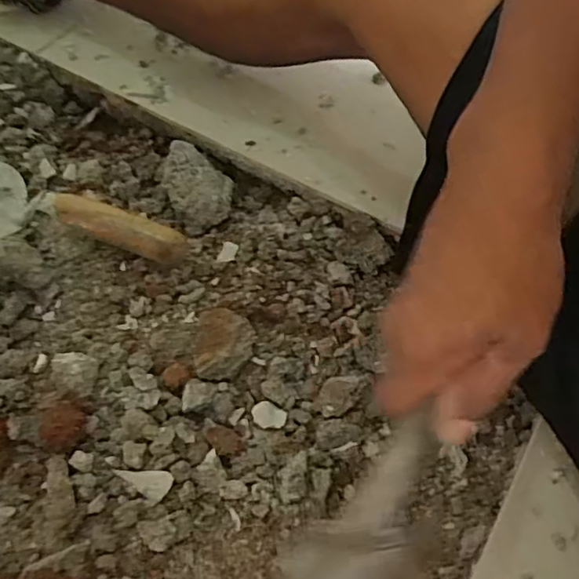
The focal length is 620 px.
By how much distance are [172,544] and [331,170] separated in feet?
1.13

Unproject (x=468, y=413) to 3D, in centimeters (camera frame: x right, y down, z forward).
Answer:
(9.0, 6.2, 30.9)

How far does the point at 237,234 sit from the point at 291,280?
0.226 feet

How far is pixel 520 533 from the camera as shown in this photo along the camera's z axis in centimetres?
40.5

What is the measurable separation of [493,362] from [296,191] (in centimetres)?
32.8

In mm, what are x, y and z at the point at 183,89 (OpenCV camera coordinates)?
(-109, -205, 634)

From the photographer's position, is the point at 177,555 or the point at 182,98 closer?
the point at 177,555

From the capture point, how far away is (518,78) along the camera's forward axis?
0.29 meters

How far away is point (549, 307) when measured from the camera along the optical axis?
0.29 meters

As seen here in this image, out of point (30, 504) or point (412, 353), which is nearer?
point (412, 353)

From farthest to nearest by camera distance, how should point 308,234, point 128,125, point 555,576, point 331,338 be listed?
point 128,125
point 308,234
point 331,338
point 555,576

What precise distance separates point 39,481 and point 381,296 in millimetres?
312

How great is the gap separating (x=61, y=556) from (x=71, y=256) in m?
0.24

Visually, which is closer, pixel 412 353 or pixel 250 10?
pixel 412 353

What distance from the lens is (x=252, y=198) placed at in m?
0.61

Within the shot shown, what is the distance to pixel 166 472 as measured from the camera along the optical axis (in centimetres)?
43.8

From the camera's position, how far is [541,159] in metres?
0.28

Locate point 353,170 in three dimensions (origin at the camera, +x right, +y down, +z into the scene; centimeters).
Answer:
(6.1, -11.3, 58.4)

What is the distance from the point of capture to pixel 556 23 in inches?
10.97

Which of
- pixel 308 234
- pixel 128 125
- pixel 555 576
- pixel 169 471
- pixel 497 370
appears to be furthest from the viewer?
pixel 128 125

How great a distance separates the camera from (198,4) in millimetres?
560

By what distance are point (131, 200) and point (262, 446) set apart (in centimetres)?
26.2

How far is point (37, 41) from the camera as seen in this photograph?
2.196 feet
